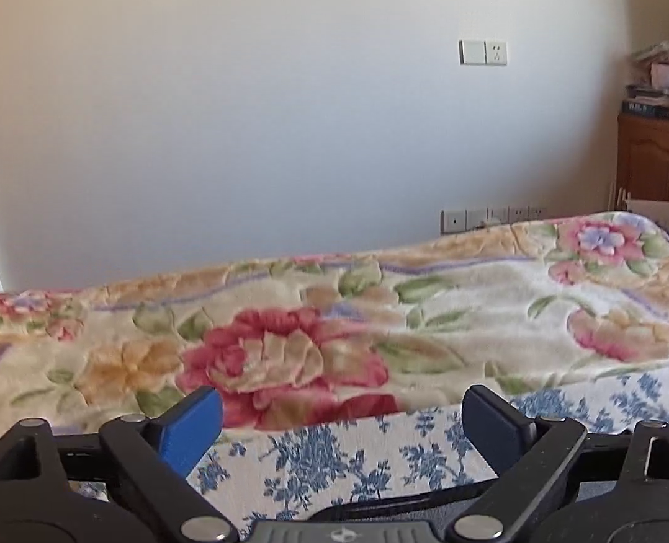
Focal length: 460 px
[request] What distance is the point at (355, 124) from the camera at?
[A] 0.43 metres
[B] 0.23 metres
[C] 0.79 metres
[D] 1.47 metres
[reply] D
[request] Determine the distance from the point at (82, 80) to the point at (627, 164).
[A] 5.95 metres
[B] 4.16 metres
[C] 2.90 metres
[D] 2.03 metres
[reply] D
[request] How far away does the point at (82, 80) sit from the point where this was shot?
[A] 1.31 metres
[B] 2.86 metres
[C] 0.60 metres
[reply] A
[request] Tell me how far into the scene the point at (627, 164) sits, measured from the camera.
[A] 0.18 metres
[B] 0.74 metres
[C] 1.52 metres
[D] 0.36 metres
[reply] C
[request] What depth does the camera see the point at (221, 225) at?
[A] 1.56 metres
[B] 0.80 metres
[reply] A
